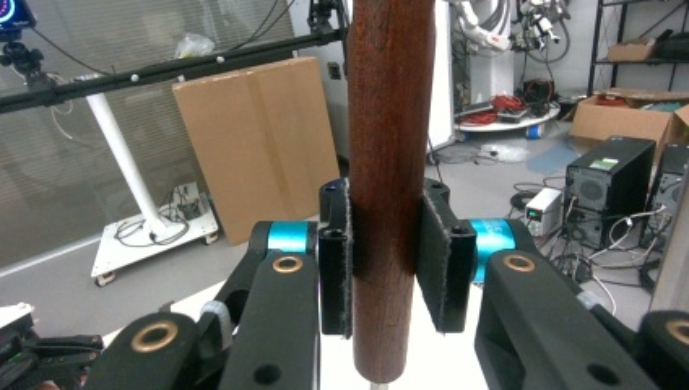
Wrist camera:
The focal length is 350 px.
- For this image, determine the depth of the surface at (91,246).
- 7.6 ft
- Does the surface at (20,343) lie farther from the camera than the surface at (449,174)? True or false?
- false
- camera to the surface at (52,147) distance pls
- 6.9 ft
- Tell me how far into the scene the surface at (444,67) sits, measured from the camera.
- 7.7 ft
- What's the distance to the surface at (147,86) from the camera position?
- 7.2 ft
- Estimate the distance between the camera and the surface at (143,47).
- 7.1 ft
- How far do you reckon the surface at (91,246) is from the surface at (449,174)?
- 8.0 ft
